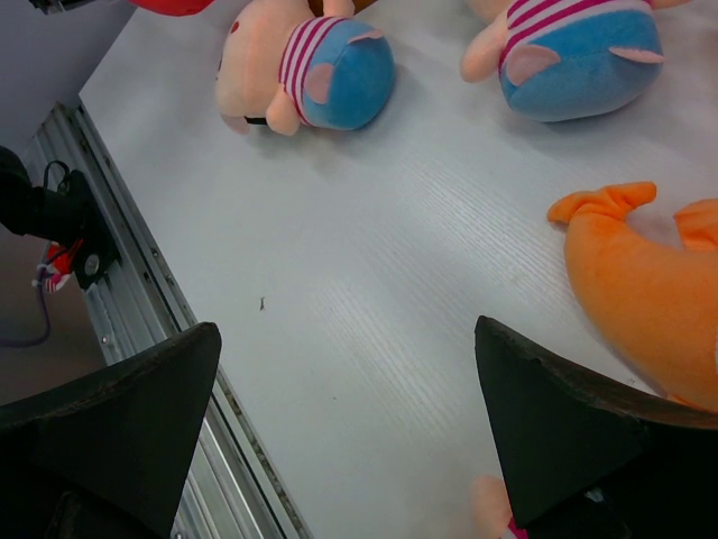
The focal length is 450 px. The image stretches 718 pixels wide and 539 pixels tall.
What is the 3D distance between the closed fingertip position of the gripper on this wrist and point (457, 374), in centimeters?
17.8

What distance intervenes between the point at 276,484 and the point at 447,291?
0.207m

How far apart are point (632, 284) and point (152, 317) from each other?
450 millimetres

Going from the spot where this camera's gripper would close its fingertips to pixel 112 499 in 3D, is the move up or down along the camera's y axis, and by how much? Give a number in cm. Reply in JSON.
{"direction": "down", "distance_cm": 2.5}

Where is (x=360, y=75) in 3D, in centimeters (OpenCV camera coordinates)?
(-0.1, -15.4, 34.6)

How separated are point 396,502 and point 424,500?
2.1 cm

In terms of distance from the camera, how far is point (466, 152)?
0.342 m

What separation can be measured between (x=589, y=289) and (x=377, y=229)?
172mm

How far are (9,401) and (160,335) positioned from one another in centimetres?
30.2

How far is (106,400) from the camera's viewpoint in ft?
0.276

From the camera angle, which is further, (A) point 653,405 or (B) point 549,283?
(B) point 549,283

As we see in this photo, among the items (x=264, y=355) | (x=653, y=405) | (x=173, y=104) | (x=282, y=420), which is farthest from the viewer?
(x=173, y=104)

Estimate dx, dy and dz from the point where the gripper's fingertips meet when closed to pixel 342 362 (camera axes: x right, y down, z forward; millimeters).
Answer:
(-10, 51, 202)

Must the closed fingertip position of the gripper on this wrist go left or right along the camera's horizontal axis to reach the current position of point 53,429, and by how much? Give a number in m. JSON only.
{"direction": "left", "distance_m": 0.044}

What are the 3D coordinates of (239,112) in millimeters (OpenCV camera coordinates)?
(-110, -145, 400)

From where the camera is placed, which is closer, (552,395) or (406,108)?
(552,395)

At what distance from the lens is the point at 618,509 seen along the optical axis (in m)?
0.067

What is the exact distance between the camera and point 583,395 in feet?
0.267

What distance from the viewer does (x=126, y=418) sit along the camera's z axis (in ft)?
0.298

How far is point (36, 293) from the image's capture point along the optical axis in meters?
0.618

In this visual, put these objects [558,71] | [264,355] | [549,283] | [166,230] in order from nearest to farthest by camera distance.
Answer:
[558,71], [549,283], [264,355], [166,230]

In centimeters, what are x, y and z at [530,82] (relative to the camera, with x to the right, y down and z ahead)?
(10.2, -11.4, 26.5)

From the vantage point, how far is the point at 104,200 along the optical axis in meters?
0.585

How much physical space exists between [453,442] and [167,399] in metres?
0.229

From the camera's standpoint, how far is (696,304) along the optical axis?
192mm

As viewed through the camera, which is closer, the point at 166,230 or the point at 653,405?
the point at 653,405

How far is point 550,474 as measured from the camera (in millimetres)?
90
